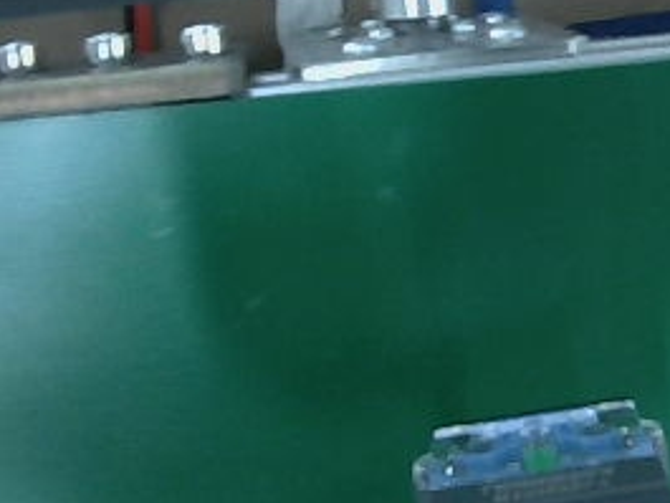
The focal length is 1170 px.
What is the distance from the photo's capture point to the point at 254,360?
19.6 cm

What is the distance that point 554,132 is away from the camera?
188mm

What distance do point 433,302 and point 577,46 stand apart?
0.048 meters

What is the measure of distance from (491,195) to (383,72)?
1.06 inches

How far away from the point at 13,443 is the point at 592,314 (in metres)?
0.096

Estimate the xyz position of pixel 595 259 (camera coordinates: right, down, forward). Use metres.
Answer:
(0.044, 0.001, 0.194)

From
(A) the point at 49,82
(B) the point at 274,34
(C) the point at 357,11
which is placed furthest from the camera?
(B) the point at 274,34

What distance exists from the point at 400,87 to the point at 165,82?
36 millimetres

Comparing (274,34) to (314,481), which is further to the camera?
(274,34)

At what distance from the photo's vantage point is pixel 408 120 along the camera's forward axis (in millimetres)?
187

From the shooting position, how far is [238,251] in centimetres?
19.1

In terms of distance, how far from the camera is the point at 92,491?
0.201 m

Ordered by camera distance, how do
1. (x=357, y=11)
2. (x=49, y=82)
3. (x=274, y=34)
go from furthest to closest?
(x=274, y=34) → (x=357, y=11) → (x=49, y=82)

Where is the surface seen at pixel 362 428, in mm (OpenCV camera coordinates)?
(5, 30, 200)

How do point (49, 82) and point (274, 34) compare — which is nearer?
point (49, 82)

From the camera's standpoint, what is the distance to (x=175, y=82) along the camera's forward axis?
184 millimetres

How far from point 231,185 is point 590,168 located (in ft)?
0.191

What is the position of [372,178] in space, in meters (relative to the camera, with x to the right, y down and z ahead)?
(0.006, -0.012, 0.189)

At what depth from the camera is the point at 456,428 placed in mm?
187

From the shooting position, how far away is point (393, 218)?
7.52 inches

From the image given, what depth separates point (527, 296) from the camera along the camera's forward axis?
0.641 ft

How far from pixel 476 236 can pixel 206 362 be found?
0.048m
